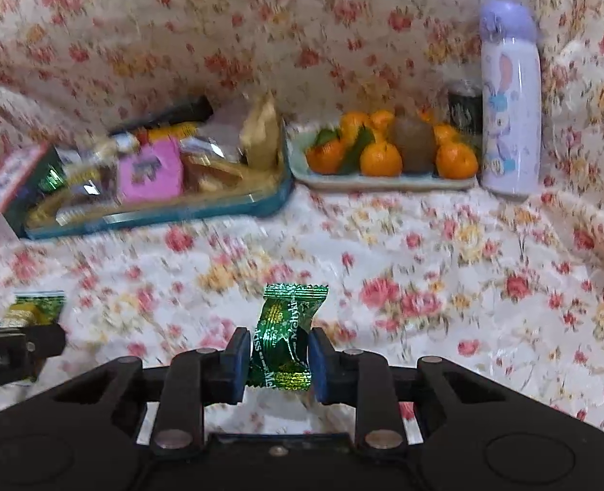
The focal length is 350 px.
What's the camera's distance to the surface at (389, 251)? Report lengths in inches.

10.6

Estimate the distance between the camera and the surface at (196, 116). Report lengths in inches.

15.8

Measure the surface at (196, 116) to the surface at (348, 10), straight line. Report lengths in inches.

8.5

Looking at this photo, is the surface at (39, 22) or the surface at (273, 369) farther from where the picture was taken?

surface at (39, 22)

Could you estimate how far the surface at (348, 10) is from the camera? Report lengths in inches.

12.5

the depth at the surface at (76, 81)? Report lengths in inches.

14.9

